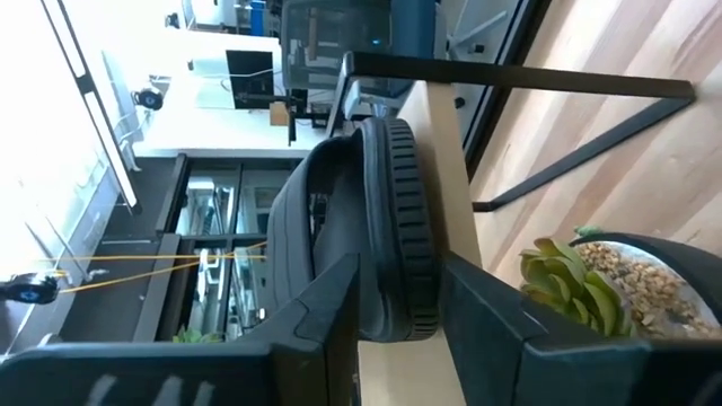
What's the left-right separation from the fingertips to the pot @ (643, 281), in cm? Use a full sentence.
Centering the tool tip on the pot @ (643, 281) calls for a sideways translation of 10 cm to the right.

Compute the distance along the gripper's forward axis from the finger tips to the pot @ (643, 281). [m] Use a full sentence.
The along-axis distance from the fingertips to the pot @ (643, 281) works out to 0.03 m.

